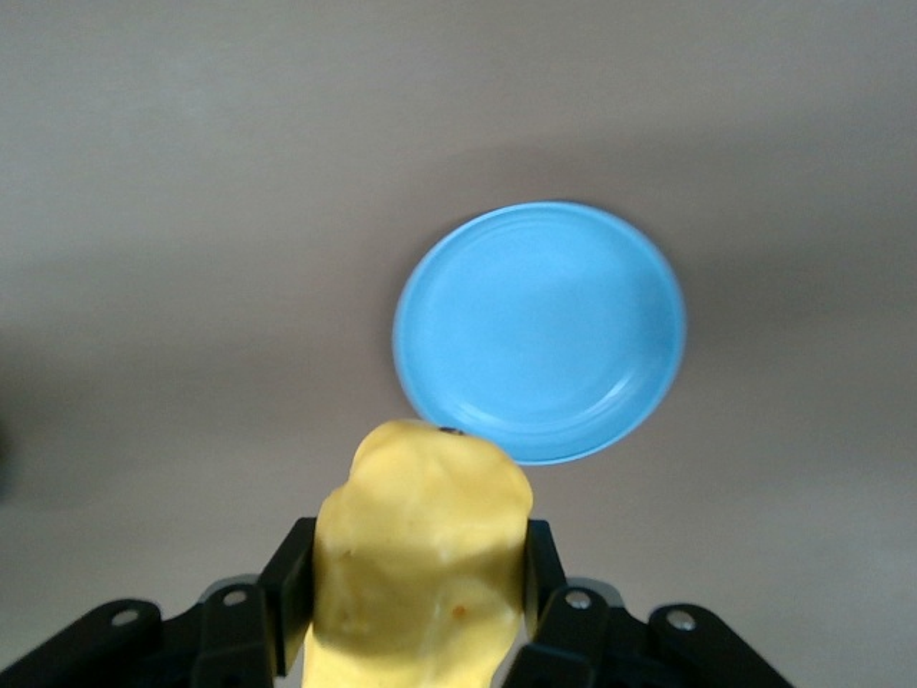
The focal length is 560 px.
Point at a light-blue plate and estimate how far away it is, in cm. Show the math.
Location: (539, 337)
Edge pixels: (415, 268), (668, 387)
Span in the image = sqrt((668 - 415)^2 + (387 - 268)^2) = 280 px
Actual span: about 19.9 cm
Depth = focal length * actual span / span in the image = 560 * 19.9 / 280 = 39.8 cm
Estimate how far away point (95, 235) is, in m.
0.39
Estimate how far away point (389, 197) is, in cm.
37.4
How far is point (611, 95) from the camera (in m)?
0.34
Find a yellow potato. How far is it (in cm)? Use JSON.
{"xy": [421, 533], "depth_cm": 13.5}
